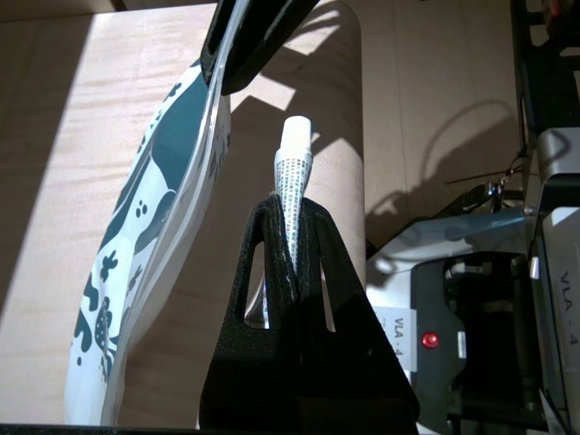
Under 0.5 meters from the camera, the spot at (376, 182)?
No.
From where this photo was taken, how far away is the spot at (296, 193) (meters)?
0.119 meters.
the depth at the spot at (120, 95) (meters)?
0.281 meters.
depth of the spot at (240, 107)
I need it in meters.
0.267 meters.
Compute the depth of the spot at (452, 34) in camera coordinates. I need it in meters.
1.178 meters.
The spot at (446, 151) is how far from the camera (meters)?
1.040 meters.
